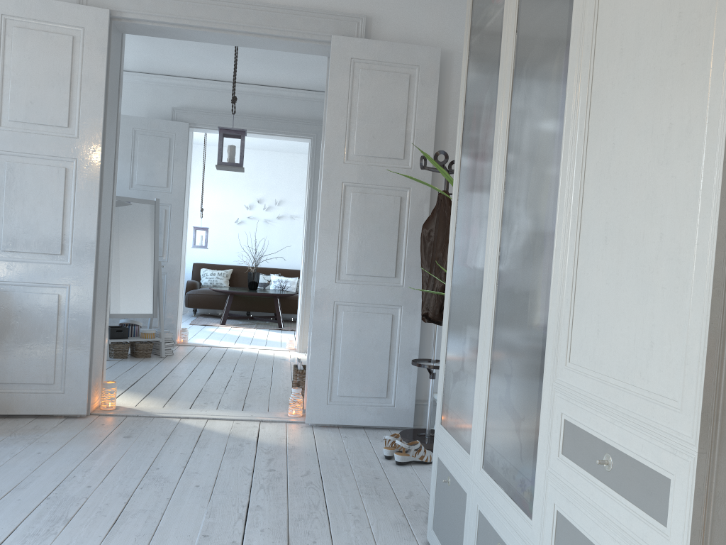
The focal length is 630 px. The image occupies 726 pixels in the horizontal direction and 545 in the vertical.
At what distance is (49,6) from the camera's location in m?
3.49

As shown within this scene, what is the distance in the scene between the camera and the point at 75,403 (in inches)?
143

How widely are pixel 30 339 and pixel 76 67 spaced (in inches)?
61.2

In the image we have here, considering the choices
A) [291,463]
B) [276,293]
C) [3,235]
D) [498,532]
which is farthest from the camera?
[276,293]

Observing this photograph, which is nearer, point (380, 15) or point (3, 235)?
point (3, 235)

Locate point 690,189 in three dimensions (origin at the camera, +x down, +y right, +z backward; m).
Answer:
(-0.14, 0.49, -0.94)

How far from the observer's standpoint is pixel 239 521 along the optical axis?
7.80 ft

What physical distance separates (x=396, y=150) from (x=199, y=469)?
2119mm

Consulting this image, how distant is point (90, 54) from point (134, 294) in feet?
8.96

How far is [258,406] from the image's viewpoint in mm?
4226

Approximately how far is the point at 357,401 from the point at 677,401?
2.99m

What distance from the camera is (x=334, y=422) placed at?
3.82m

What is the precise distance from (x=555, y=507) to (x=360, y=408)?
2.58 m

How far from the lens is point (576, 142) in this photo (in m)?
1.32

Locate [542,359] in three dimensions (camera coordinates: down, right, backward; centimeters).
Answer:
(44, 105, -366)

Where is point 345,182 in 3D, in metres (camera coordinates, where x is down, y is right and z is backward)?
(-0.61, -0.10, -3.77)

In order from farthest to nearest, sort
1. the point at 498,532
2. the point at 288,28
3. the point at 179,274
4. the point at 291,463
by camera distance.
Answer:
1. the point at 179,274
2. the point at 288,28
3. the point at 291,463
4. the point at 498,532

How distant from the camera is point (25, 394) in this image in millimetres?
3555

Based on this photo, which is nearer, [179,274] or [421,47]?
[421,47]

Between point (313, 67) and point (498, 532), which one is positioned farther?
point (313, 67)

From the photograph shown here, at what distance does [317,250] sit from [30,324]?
1.68m

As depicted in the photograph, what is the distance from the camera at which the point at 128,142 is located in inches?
252

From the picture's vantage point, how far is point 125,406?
394cm
